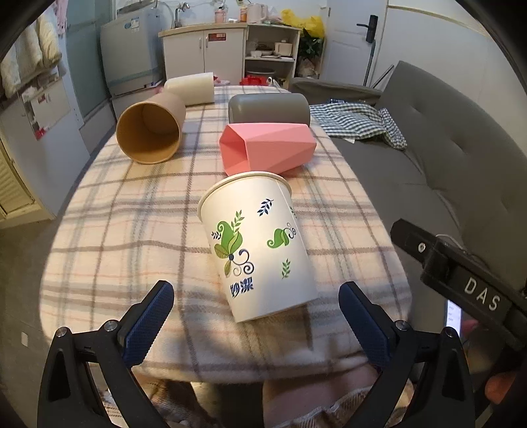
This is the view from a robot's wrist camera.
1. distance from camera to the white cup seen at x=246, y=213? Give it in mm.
~112 mm
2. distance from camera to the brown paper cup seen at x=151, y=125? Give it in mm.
~260 mm
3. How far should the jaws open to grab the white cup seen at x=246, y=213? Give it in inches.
~2.1 in
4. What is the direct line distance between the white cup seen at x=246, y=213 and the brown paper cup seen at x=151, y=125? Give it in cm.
~26.5 cm
